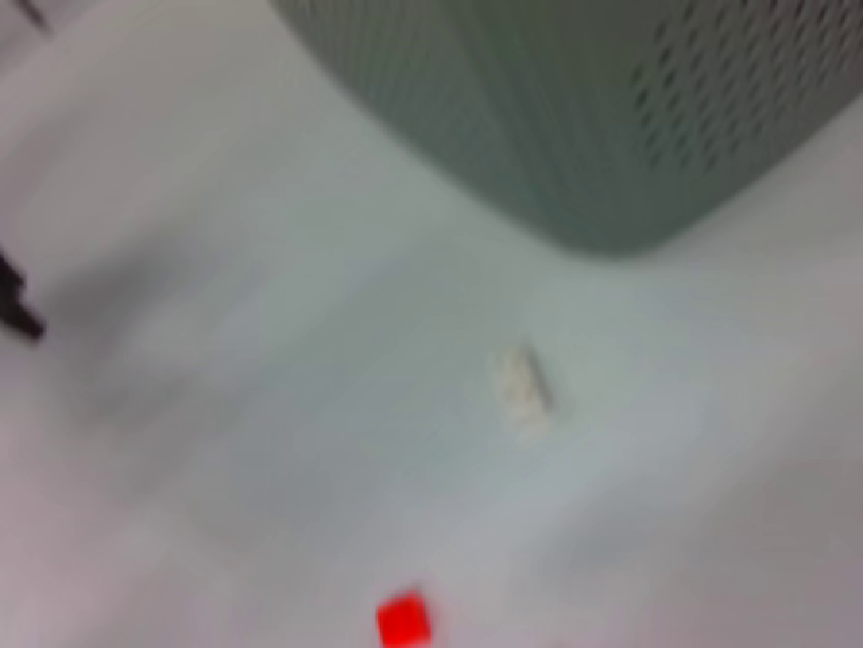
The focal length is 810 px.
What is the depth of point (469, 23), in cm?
24.1
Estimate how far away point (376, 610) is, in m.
0.303
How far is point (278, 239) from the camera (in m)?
0.421
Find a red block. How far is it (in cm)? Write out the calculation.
Pixel: (402, 623)
Opposite edges: (375, 618), (429, 618)
Apparent size = 429 - 375 = 54 px
Physical size ≈ 2.0 cm
Depth = focal length × physical size / apparent size = 810 × 2.0 / 54 = 30.0 cm
